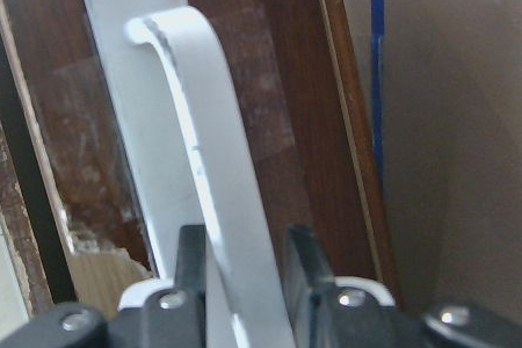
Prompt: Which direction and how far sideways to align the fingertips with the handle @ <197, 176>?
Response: 13 mm left

